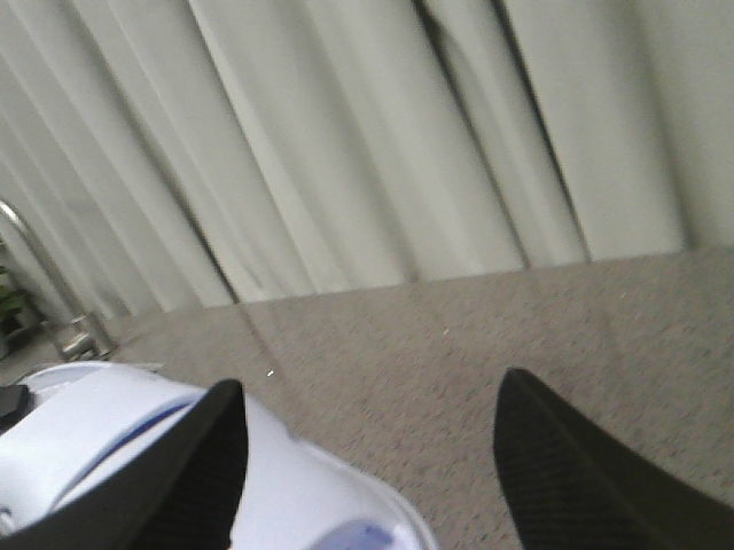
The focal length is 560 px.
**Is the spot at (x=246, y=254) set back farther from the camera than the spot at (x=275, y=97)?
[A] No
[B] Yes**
B

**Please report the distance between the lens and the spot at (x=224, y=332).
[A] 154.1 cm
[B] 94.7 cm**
B

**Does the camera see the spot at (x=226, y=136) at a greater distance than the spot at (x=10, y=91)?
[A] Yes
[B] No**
B

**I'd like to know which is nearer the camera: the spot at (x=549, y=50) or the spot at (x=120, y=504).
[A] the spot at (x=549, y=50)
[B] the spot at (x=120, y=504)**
B

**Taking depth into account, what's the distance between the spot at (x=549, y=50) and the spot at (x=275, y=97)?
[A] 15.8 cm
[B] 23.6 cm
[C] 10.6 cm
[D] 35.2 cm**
D

